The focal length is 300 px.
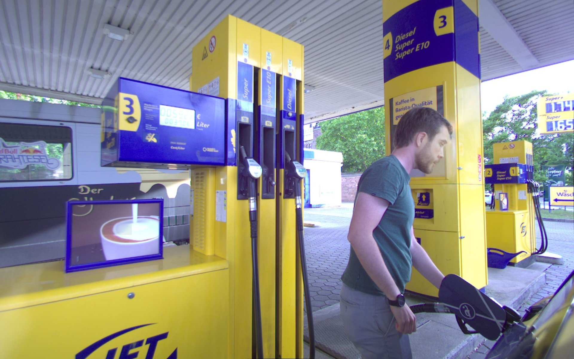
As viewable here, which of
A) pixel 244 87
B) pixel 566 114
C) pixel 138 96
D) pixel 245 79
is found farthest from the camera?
pixel 566 114

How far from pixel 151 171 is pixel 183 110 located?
13.2 ft

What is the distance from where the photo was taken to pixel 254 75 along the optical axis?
4.82 ft

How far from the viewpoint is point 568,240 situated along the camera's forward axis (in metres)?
9.21

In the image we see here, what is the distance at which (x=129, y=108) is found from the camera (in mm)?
1334

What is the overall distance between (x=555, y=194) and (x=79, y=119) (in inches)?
967

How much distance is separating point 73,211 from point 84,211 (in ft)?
0.44

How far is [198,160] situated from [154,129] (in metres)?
0.36

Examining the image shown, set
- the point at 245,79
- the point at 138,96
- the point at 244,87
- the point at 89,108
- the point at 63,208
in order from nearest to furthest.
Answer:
1. the point at 138,96
2. the point at 245,79
3. the point at 244,87
4. the point at 63,208
5. the point at 89,108

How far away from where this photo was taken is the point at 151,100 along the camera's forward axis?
1200mm

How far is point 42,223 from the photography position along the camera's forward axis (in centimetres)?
412

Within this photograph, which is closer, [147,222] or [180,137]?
[180,137]

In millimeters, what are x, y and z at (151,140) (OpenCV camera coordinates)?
(-525, -136, 1185)

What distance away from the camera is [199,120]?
4.48 ft

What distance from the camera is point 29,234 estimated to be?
4.06 m

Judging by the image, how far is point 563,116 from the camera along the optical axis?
16.2 m

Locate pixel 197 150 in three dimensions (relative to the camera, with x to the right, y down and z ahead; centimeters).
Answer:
(-38, -11, 132)

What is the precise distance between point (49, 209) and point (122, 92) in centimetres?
391

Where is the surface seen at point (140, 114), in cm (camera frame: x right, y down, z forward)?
(-66, -27, 136)

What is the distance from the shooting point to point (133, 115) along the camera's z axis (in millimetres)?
1233

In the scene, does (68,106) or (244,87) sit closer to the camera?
(244,87)

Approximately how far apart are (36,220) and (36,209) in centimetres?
15
